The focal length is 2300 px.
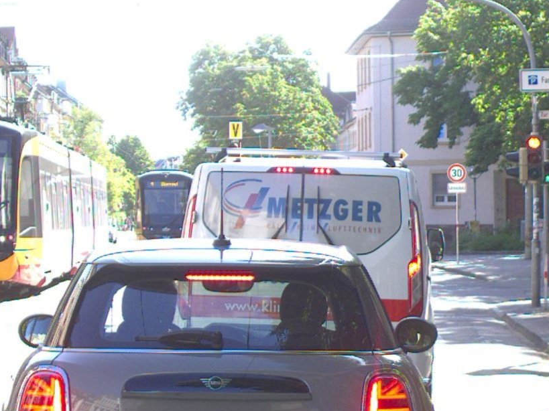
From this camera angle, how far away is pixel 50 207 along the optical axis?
4449cm

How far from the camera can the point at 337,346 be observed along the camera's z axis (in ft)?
28.0

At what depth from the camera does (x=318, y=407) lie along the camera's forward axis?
27.3ft

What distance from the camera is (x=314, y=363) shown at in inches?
330

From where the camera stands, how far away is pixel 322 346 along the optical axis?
28.2 feet
